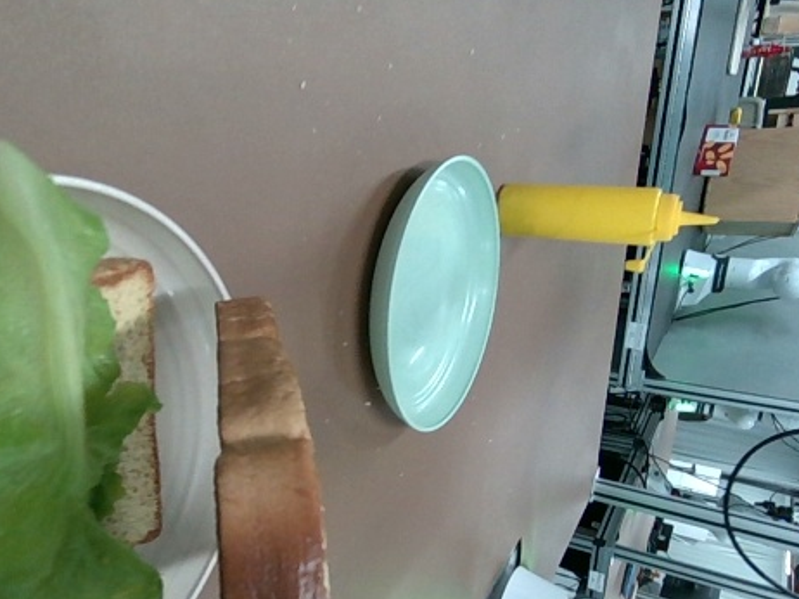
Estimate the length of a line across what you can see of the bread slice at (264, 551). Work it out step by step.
Physical size ≈ 1.9 cm
Opposite edges: (220, 554), (324, 549)
Size in the image = √((324 − 220)² + (554 − 549)²) = 104 px
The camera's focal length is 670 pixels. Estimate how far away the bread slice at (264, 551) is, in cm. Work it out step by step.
Depth = focal length × physical size ÷ size in the image = 670 × 1.9 ÷ 104 = 12.2 cm
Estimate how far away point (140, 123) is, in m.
0.27
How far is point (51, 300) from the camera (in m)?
0.18
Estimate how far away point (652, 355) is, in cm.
230.7
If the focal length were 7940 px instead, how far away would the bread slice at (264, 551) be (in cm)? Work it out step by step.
Depth = focal length × physical size ÷ size in the image = 7940 × 1.9 ÷ 104 = 145.1 cm
